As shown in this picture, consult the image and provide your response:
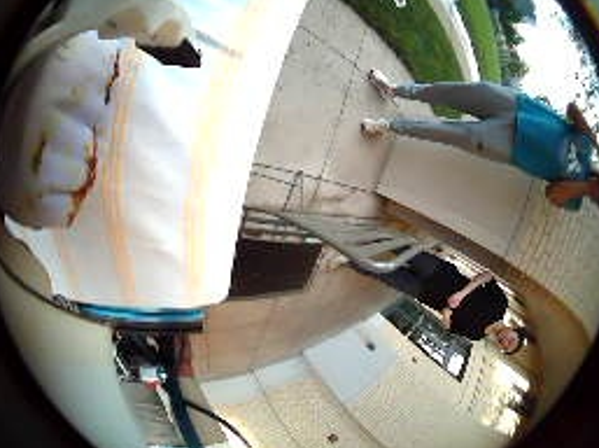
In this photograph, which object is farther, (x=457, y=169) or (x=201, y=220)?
(x=457, y=169)

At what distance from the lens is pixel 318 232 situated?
231mm

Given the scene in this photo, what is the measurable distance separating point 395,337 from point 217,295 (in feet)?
13.921

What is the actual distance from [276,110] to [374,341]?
3964 mm

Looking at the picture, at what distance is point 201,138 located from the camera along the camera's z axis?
0.322ft

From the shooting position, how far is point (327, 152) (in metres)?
1.018

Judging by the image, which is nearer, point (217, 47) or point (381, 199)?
point (217, 47)

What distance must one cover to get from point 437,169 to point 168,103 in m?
1.492

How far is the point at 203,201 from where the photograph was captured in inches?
4.73

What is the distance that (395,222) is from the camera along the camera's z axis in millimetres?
1917

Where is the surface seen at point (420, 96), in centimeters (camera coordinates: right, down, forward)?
(73.4, -71.9, 72.3)

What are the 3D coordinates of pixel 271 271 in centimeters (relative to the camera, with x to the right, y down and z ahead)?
(-9.8, 17.1, 62.0)

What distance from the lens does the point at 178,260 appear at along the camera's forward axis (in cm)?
13.0

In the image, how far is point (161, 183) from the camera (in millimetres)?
98

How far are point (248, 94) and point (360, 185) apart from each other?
1356mm

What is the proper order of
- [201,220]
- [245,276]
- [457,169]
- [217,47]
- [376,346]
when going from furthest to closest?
[376,346]
[457,169]
[245,276]
[201,220]
[217,47]

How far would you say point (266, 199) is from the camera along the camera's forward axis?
95.6 cm

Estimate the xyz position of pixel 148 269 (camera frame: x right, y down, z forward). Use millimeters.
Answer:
(-128, 44, 118)

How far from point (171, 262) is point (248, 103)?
5.54 inches

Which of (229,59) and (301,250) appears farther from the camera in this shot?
(301,250)

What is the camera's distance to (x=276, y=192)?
96.6cm

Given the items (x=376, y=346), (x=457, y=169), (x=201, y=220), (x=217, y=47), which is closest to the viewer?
(x=217, y=47)

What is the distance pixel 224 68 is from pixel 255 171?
0.802 metres
